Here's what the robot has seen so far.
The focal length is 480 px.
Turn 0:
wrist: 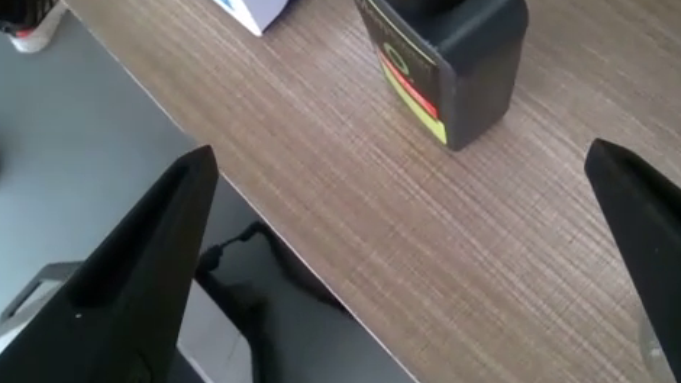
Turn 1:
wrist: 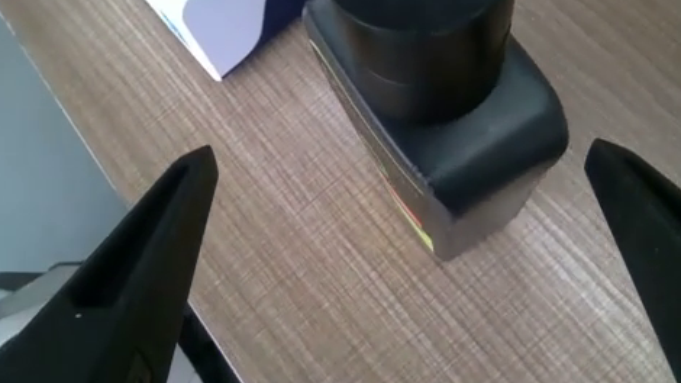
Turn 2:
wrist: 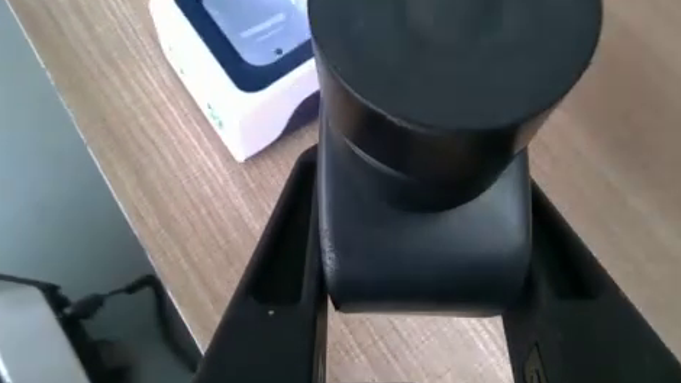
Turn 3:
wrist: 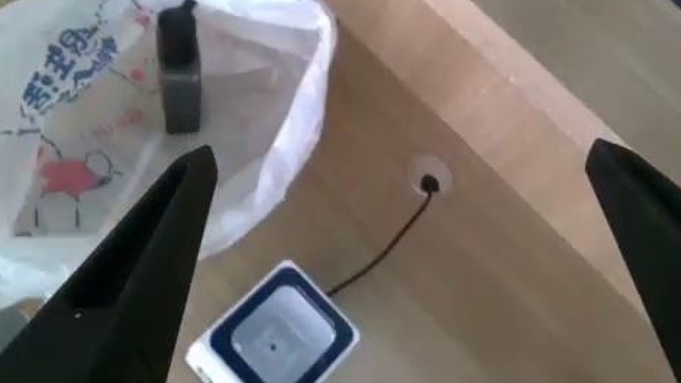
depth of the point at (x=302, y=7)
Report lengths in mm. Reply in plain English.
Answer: Relative to the camera, the point at (x=302, y=7) sits at a depth of 430 millimeters.
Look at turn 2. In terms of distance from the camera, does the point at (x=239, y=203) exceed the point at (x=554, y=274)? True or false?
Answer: True.
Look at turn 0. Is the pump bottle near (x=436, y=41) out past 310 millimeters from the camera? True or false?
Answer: False.
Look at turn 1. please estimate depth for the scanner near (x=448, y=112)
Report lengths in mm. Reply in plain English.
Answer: The scanner near (x=448, y=112) has a depth from the camera of 92 millimeters.
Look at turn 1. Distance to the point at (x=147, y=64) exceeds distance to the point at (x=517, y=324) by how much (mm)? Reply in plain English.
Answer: With the point at (x=517, y=324) set to zero depth, the point at (x=147, y=64) sits at 61 millimeters.
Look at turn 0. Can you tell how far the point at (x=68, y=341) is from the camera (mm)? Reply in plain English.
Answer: The point at (x=68, y=341) sits 72 millimeters from the camera.
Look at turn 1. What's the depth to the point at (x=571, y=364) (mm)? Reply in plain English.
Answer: From the lens, the point at (x=571, y=364) is about 169 millimeters away.
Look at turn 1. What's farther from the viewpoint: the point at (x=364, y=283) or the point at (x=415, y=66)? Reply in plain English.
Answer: For the point at (x=364, y=283) versus the point at (x=415, y=66), the deeper object is the point at (x=364, y=283).
